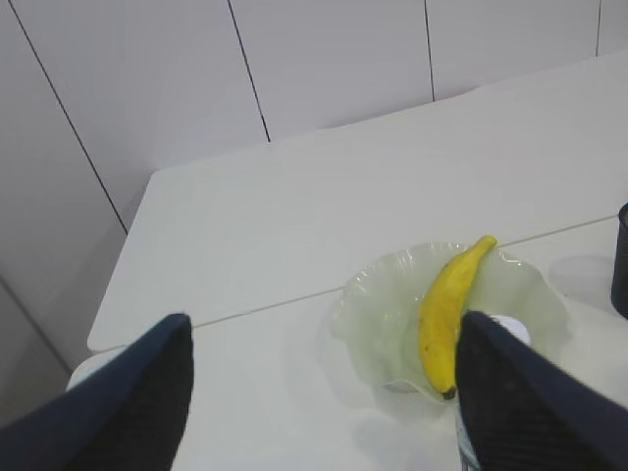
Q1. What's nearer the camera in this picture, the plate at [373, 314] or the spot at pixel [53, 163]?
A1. the plate at [373, 314]

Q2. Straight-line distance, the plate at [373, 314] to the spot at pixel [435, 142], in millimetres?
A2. 488 mm

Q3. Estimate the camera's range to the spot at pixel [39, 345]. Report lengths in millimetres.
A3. 1218 mm

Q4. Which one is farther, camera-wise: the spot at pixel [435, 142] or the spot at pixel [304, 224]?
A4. the spot at pixel [435, 142]

